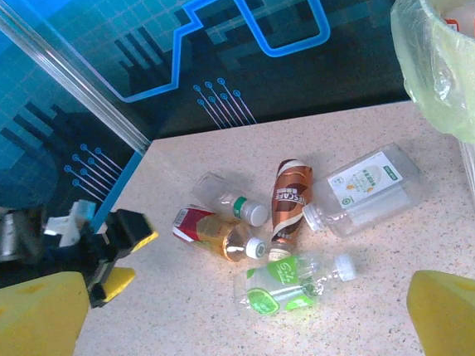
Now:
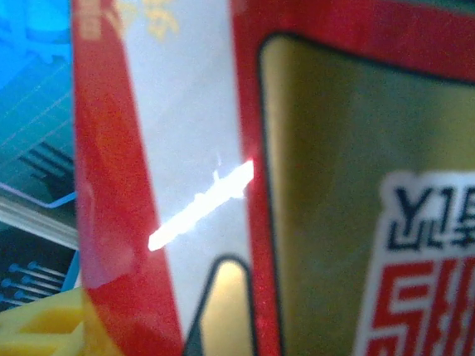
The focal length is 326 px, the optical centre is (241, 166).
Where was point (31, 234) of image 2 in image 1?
[102, 123]
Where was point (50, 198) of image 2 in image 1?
[127, 92]
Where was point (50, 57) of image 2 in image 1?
out of view
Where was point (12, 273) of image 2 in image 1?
[81, 151]
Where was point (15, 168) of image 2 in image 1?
[107, 52]
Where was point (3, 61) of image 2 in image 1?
out of view
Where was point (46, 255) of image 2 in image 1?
[111, 146]
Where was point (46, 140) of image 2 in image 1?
[145, 26]
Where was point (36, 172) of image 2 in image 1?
[124, 59]
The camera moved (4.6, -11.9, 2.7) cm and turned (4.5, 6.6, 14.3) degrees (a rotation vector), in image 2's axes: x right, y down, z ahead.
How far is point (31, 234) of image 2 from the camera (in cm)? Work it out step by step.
In image 1: (102, 123)
Lens distortion: small
Corrected for the turn = (102, 123) rotated by (-4.5, -6.6, -14.3) degrees = (52, 189)
Parallax in y = 189 − 234 = -45 px
Pixels from centre = 189 − 166 = 23 px
Depth = (focal length × move down − pixels from centre × move ahead) / parallax = (326 × (-11.9) − 23 × 2.7) / (-45) = (-3879.4 − 62.1) / (-45) = -3941.5 / (-45) = 87.6 cm
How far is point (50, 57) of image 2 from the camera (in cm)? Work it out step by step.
In image 1: out of view, so can't triangulate
Depth ≈ 46.5 cm
